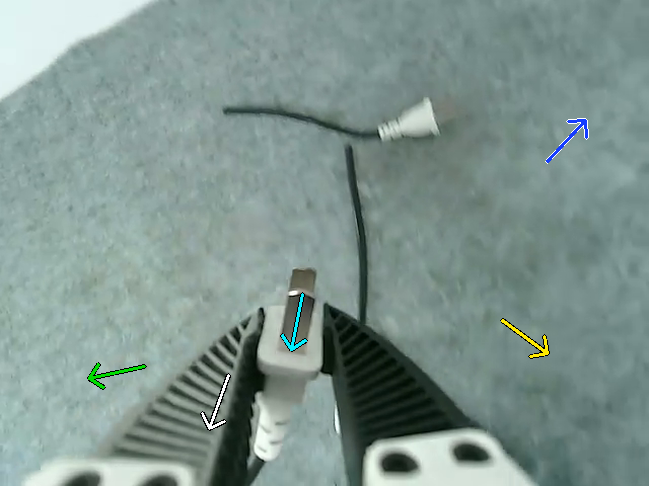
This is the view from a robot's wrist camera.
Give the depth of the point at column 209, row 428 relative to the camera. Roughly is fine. roughly 3 inches
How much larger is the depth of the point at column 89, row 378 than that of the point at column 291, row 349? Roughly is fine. roughly 10 inches
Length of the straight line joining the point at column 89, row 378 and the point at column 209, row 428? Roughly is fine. roughly 13 inches
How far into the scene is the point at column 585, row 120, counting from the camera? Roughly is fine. roughly 11 inches
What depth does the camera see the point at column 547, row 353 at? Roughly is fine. roughly 11 inches
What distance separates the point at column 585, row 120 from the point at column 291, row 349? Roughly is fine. roughly 11 inches
